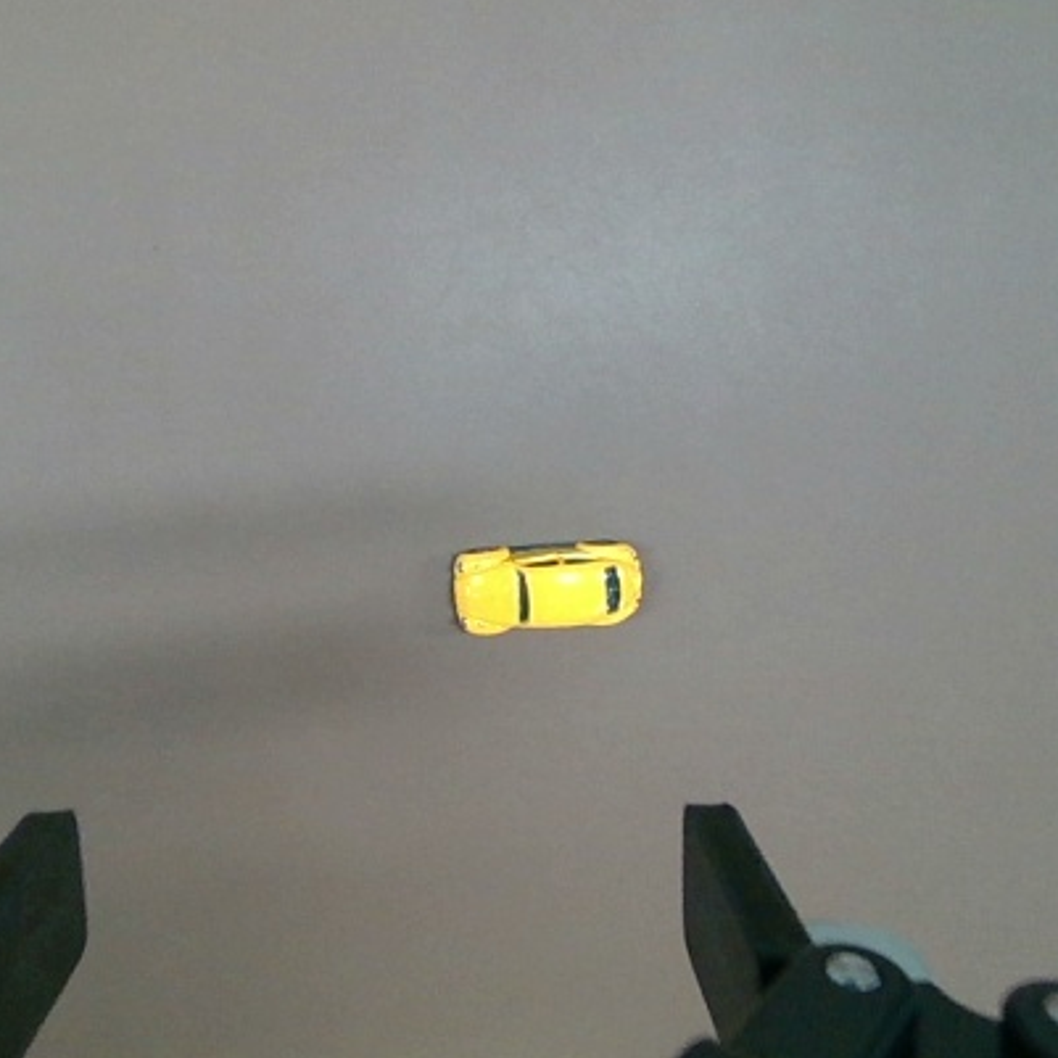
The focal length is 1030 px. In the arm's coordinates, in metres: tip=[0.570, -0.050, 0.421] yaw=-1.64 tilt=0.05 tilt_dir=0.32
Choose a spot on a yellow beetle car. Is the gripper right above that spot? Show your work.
Yellow beetle car: at (544, 584)
Spot straight below the gripper: (444, 504)
Error right in the image ≈ 0.055 m
Error up in the image ≈ -0.041 m
Image right, in the arm's axes = (cos(yaw), sin(yaw)) = (cos(-1.64), sin(-1.64)) = (-0.069, -0.998)
Image up, in the arm's axes = (-sin(yaw), cos(yaw)) = (0.998, -0.069)
Move = error right · image right + error up · image up = 0.055 · (-0.069, -0.998) + (-0.041) · (0.998, -0.069) = (-0.045, -0.052) m
Target = tip + move = (0.570, -0.050) + (-0.045, -0.052) = (0.525, -0.102) m
Length of the move = √((-0.045)² + (-0.052)²) = 0.069 m
Lined up (within 0.02 m)? 0.069 ≥ 0.02, so no
